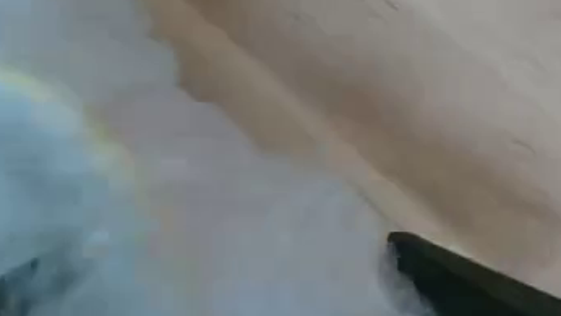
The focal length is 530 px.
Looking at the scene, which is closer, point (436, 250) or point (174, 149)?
point (436, 250)

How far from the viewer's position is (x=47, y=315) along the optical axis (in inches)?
2.92

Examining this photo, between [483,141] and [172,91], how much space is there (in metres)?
0.099

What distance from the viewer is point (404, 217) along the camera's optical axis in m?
0.172

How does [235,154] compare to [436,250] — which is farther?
[235,154]

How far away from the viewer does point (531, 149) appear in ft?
0.540

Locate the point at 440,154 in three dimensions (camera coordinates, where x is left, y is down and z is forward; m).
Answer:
(-0.047, -0.001, 0.169)

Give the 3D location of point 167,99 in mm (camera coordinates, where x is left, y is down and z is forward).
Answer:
(39, -20, 180)

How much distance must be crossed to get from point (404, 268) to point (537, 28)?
0.095 metres

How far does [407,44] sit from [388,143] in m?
0.030

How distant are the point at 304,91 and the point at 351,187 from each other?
34 millimetres

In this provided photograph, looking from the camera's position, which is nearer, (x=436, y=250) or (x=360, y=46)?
(x=436, y=250)

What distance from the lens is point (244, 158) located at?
17.8cm

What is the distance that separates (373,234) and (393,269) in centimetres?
6.5

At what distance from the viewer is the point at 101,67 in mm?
180

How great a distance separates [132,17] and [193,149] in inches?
2.04

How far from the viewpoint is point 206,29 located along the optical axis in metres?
0.177

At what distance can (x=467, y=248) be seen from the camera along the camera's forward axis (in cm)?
16.9

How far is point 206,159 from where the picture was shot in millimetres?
179

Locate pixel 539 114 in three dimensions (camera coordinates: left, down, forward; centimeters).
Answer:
(-7.2, -1.2, 16.3)

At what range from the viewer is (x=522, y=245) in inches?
6.58
